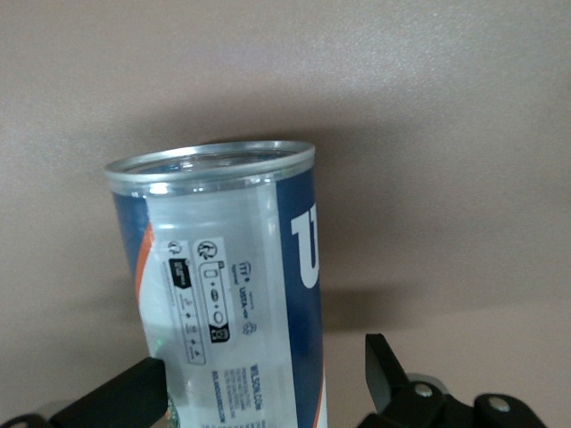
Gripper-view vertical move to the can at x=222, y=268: up
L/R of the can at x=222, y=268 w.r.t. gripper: left
